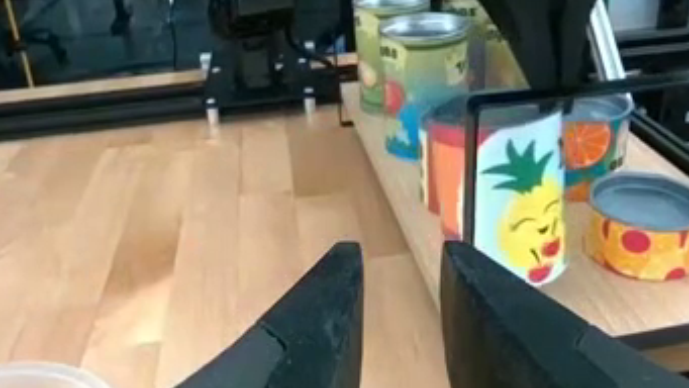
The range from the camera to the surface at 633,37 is 80.2 centimeters.
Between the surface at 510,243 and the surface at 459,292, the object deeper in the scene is the surface at 510,243.
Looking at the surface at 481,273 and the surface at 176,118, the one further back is the surface at 176,118.
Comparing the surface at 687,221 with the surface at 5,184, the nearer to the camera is the surface at 687,221.
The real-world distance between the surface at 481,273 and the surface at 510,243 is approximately 23.7 centimeters.
